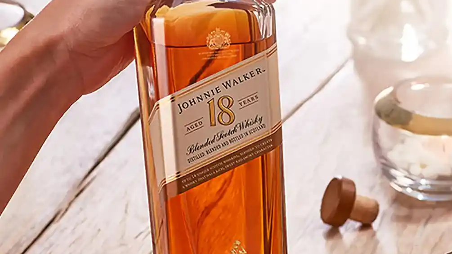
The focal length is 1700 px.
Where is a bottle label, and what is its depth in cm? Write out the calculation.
Pixel: (216, 124)
Opposite edges: (155, 175), (278, 73)
Size in pixels = √((278 − 155)² + (175 − 73)²) = 160 px
Real size ≈ 9.1 cm
Distance = focal length × real size / size in pixels = 1700 × 9.1 / 160 = 96.7 cm
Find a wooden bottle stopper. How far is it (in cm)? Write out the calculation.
Pixel: (346, 204)
Opposite edges: (324, 197), (377, 215)
Size in pixels = √((377 − 324)² + (215 − 197)²) = 56 px
Real size ≈ 4.0 cm
Distance = focal length × real size / size in pixels = 1700 × 4.0 / 56 = 121.4 cm
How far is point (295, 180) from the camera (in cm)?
129.5
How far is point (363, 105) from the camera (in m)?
1.401
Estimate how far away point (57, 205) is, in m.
1.255
